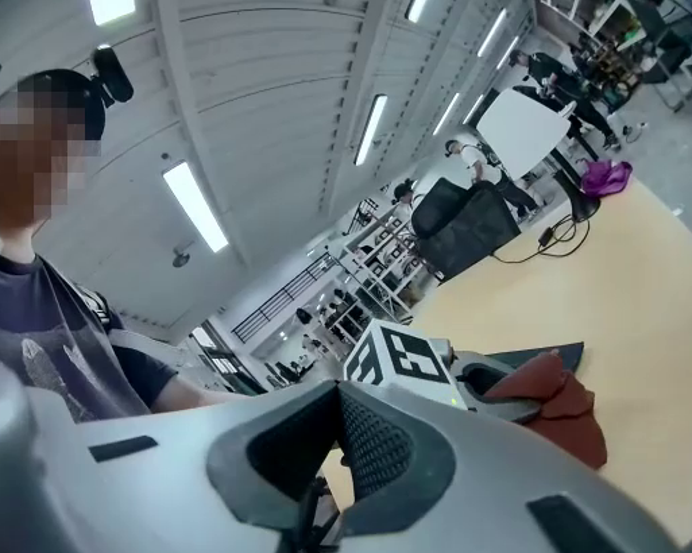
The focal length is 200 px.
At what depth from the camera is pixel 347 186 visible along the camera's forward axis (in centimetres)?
395.0

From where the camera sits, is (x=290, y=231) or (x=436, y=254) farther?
(x=290, y=231)

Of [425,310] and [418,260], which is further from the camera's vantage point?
[418,260]

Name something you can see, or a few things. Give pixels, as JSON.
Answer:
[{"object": "cloth", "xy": [564, 406]}]

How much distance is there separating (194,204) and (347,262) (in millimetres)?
2813

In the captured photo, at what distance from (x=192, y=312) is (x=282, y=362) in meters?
1.935

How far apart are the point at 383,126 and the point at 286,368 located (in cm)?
498.6

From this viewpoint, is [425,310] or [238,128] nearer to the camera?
[425,310]

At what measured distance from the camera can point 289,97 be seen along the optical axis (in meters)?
1.707

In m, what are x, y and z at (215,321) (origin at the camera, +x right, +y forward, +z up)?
(-2.696, 3.705, -0.917)

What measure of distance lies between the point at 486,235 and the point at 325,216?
370.0 cm

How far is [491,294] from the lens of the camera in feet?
1.798

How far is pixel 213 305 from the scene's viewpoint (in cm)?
318.1

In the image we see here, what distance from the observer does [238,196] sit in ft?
7.420

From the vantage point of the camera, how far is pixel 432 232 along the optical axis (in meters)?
1.042

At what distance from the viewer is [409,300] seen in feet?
11.731

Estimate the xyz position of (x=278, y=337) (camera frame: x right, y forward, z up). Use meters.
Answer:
(-1.349, 3.851, -1.225)

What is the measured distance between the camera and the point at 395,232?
4.016 m
